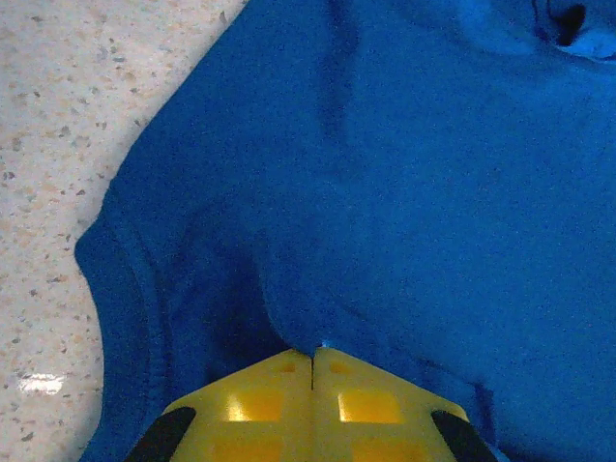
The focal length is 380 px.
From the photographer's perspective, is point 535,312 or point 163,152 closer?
point 163,152

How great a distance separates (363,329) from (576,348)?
0.431 feet

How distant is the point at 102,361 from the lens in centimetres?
14.4

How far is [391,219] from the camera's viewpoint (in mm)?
166

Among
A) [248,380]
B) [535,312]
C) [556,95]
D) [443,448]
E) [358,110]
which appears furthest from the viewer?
[535,312]

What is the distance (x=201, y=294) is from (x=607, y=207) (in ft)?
0.695

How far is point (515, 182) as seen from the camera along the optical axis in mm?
183

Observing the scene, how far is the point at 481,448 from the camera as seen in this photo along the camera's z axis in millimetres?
53

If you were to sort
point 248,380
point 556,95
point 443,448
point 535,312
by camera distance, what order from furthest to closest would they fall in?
point 535,312 → point 556,95 → point 248,380 → point 443,448

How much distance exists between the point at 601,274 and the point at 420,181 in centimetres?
12.7

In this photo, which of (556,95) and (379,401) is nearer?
(379,401)

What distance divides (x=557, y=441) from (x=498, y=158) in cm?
16.6

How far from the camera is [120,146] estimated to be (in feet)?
0.431

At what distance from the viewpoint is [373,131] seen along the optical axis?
0.509ft

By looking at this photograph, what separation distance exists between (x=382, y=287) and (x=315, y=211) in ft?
0.160

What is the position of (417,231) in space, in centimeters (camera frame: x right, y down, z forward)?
(5.0, 0.0, 17.1)

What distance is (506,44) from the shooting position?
0.165 metres

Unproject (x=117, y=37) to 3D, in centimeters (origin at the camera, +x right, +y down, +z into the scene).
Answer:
(-6.4, -6.5, 12.4)

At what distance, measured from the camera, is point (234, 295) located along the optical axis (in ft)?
0.480

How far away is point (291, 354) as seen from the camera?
85 millimetres

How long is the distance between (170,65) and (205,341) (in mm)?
103

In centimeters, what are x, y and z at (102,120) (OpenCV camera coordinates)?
(-7.0, -3.8, 12.8)

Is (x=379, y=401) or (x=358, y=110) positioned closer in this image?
(x=379, y=401)
